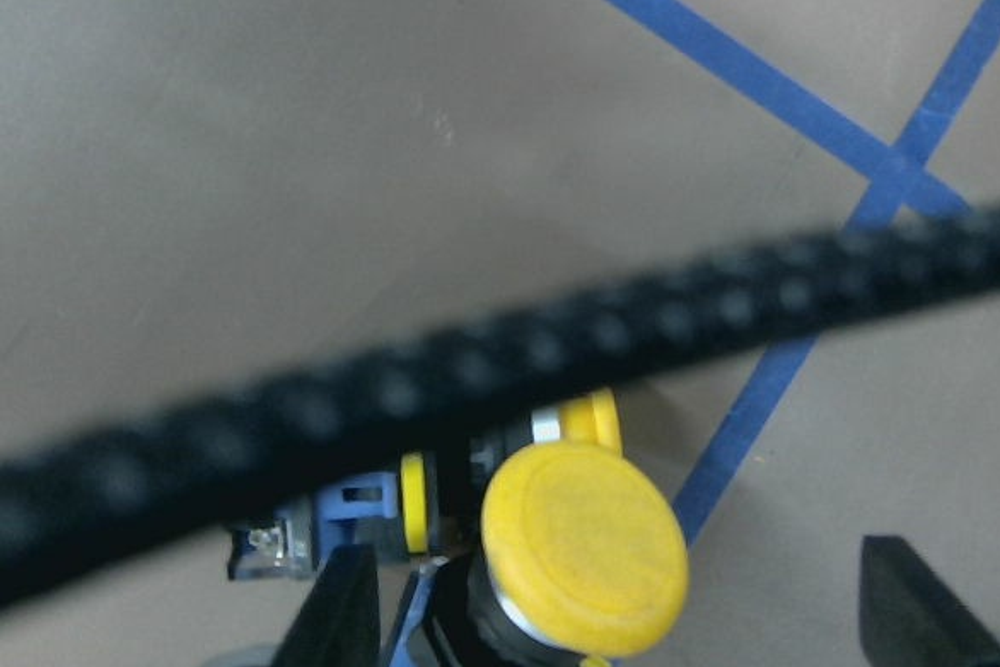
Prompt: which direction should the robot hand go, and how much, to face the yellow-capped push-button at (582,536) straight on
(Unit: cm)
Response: That's 0.7 cm to the left and 1.6 cm up.

